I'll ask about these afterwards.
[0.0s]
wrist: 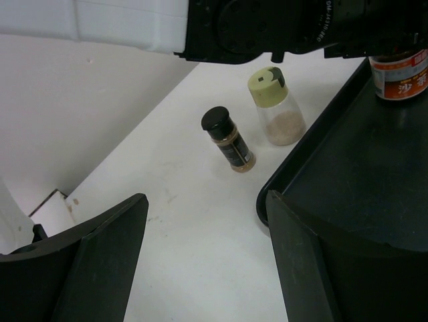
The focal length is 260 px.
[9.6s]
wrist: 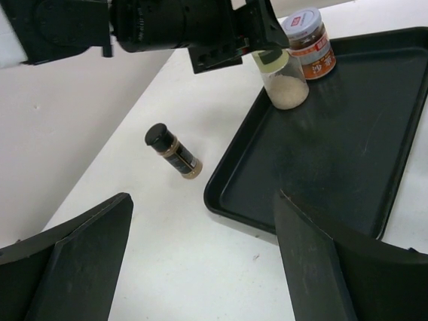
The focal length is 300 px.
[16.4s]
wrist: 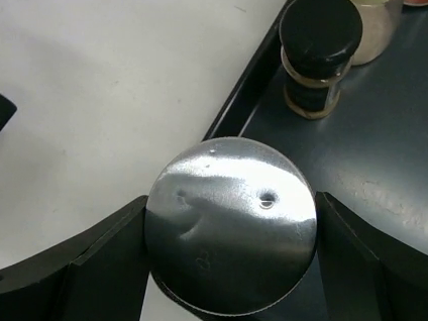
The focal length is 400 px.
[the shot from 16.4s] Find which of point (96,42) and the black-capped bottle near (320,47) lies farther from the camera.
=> My answer is point (96,42).
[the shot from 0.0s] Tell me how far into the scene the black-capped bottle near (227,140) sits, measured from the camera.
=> I'd say 36.0 cm.
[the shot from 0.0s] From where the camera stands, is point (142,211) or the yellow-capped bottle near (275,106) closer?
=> Point (142,211) is closer to the camera.
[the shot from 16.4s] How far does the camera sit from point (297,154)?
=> 28.6 cm.
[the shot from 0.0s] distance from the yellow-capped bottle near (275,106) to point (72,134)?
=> Best guess: 51.8 cm.
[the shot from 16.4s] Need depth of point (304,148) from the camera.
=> About 28.6 cm from the camera.
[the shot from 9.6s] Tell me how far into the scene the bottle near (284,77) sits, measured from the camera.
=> The depth is 43.8 cm.
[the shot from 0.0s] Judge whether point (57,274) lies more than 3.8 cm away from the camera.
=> yes
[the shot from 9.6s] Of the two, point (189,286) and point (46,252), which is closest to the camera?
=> That's point (46,252).
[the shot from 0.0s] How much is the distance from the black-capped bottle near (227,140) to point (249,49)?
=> I get 18.2 cm.
